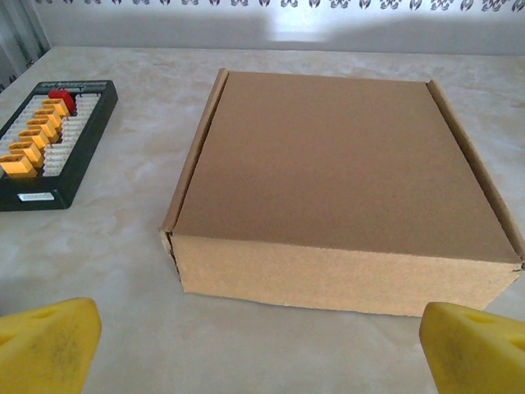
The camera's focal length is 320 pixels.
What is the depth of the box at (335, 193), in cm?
15.0
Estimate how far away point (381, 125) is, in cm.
19.1
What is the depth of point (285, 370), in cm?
14.7
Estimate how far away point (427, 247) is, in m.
0.131
